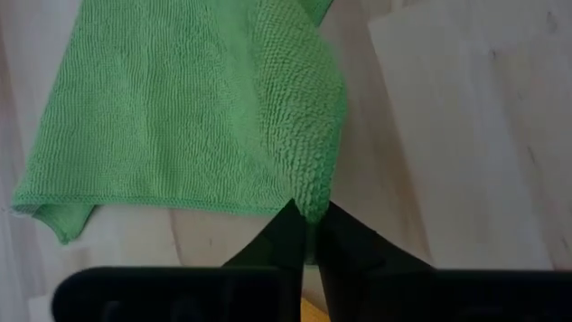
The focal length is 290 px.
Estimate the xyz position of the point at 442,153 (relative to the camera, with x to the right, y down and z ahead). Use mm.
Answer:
(76, -4, 142)

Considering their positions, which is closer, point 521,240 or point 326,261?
point 326,261

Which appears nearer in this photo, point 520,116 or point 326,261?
point 326,261

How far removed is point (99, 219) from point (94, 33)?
4.85 inches

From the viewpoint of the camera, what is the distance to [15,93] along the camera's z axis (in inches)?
8.62

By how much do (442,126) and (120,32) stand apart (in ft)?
0.656

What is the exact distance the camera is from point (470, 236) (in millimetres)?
138

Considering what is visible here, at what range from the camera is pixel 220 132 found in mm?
170

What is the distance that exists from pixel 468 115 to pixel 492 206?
4.5 cm

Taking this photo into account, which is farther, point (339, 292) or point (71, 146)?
point (71, 146)

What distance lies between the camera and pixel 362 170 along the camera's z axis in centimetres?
15.2

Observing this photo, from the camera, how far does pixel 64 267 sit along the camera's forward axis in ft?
0.668

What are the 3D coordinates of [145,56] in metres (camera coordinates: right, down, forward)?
(-0.088, -0.065, 0.183)

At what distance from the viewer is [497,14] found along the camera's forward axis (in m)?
0.137

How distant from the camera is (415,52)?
0.146 meters

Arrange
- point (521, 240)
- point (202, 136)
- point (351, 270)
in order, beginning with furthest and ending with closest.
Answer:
point (202, 136) → point (521, 240) → point (351, 270)

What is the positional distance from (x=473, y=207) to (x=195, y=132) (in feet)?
0.501

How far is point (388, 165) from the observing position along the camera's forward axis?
148 millimetres

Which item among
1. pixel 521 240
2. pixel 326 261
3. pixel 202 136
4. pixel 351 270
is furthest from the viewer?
pixel 202 136

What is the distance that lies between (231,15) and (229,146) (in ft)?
0.243

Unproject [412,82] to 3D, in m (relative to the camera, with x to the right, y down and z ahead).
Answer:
(0.063, -0.039, 0.146)

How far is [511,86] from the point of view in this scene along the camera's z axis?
0.134 metres

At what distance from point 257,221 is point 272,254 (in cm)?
10.4
